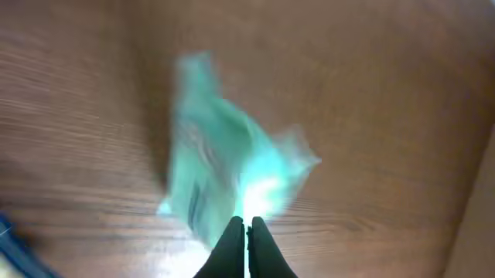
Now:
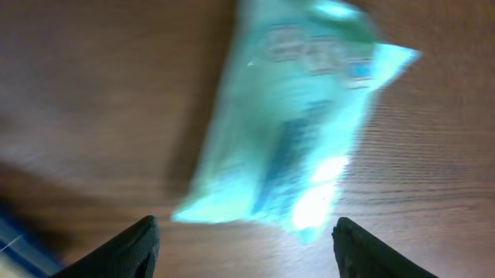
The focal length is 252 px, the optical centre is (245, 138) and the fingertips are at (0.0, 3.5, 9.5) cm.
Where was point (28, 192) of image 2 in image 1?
[23, 192]
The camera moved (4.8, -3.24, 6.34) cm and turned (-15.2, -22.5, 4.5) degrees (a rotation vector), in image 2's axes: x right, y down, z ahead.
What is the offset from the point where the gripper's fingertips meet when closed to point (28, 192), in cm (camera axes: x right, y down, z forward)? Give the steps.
Match in image 1: (23, 192)
Lens distortion: small
Without the rotation = (23, 192) rotated by (15.2, 22.5, -4.5) degrees = (163, 130)
Parallax in x = 163 - 28 = 135 px
Pixels from centre = 163 - 245 = -82 px
Depth = (focal length * move right - pixels from centre * move ahead) / parallax = (252 * 4.8 - (-82) * 6.34) / 135 = (1209.6 - (-519.88)) / 135 = 1729.48 / 135 = 12.8 cm
Right of the camera ≈ -11.2 cm
Down from the camera ≈ 2.8 cm
Offset = (right, down, depth) - fingertips = (-11.2, 2.8, 12.8) - (0.0, 3.5, 9.5) = (-11.2, -0.7, 3.3) cm
If I closed now, would that point be between the fingertips? no
